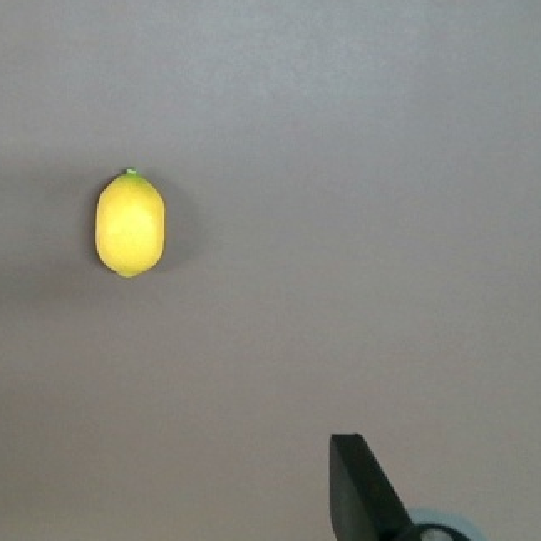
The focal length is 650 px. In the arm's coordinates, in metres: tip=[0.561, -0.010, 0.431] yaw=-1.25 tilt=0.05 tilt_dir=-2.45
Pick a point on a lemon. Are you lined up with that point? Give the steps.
Lemon: at (129, 205)
Going straight down, the gripper lands at: (157, 208)
Error right in the image ~ -0.022 m
Error up in the image ~ 0.003 m
Image right, in the arm's axes = (cos(yaw), sin(yaw)) = (cos(-1.25), sin(-1.25)) = (0.315, -0.949)
Image up, in the arm's axes = (-sin(yaw), cos(yaw)) = (0.949, 0.315)
Move = error right * image right + error up * image up = -0.022 * (0.315, -0.949) + 0.003 * (0.949, 0.315) = (-0.004, 0.022) m
Target = tip + move = (0.561, -0.010) + (-0.004, 0.022) = (0.557, 0.012) m
Length of the move = sqrt((-0.004)**2 + 0.022**2) = 0.022 m
Lined up (within 0.02 m)? 0.022 >= 0.02, so no
